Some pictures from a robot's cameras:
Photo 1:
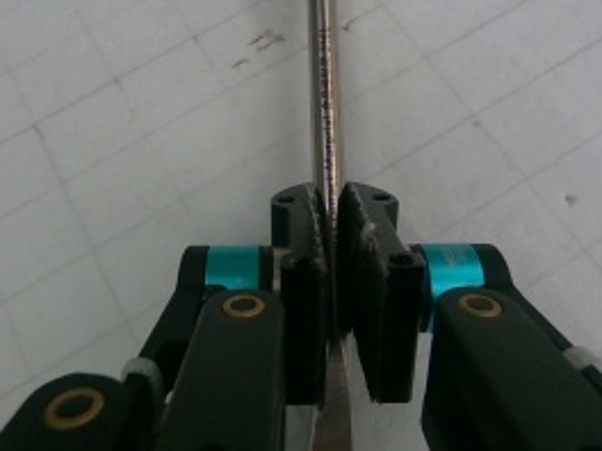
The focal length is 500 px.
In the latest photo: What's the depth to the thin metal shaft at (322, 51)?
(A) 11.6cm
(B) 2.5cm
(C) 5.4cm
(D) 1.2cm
A
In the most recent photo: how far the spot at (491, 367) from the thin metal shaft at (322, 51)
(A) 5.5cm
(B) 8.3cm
B
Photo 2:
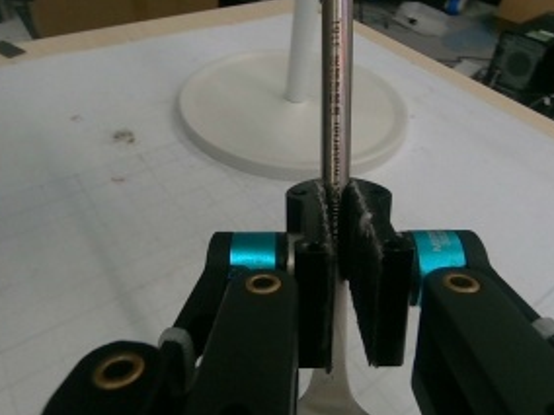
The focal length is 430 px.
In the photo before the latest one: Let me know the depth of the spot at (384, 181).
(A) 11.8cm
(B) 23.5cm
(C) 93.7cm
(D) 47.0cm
A
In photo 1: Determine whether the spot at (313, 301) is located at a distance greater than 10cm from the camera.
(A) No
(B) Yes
A
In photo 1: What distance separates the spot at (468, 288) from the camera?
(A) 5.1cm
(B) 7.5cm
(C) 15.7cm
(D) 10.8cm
B
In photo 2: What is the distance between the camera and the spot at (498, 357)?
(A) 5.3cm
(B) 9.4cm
A
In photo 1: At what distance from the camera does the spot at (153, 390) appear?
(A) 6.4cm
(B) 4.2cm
A
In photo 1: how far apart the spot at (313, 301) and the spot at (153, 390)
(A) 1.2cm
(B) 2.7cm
B
